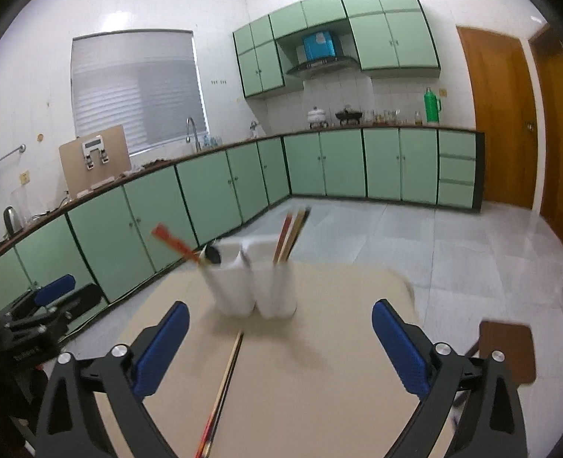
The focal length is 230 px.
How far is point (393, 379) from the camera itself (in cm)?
21.9

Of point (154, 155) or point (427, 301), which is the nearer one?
point (427, 301)

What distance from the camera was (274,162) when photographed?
2420mm

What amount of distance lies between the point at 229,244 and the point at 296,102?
2.89 metres

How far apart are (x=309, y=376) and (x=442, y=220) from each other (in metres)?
1.91

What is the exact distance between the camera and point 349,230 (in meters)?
1.73

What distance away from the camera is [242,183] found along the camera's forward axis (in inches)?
80.76

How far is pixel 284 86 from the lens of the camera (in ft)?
7.51

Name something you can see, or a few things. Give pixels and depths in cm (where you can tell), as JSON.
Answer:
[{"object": "holder", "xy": [254, 281], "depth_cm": 32.7}, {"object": "brown stool", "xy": [507, 350]}]

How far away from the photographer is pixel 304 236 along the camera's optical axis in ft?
5.75

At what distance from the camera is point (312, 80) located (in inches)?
95.88

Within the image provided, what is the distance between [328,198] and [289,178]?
1.754 ft

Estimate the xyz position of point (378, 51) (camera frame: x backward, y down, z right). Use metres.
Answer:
(-1.503, -1.666, 0.900)

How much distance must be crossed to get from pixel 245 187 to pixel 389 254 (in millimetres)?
1384

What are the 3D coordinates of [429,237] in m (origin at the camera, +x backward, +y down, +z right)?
(-1.412, 0.052, 1.083)

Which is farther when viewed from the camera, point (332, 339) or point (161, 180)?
point (161, 180)

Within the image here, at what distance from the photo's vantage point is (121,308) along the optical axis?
1203 millimetres

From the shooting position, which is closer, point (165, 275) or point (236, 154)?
point (165, 275)
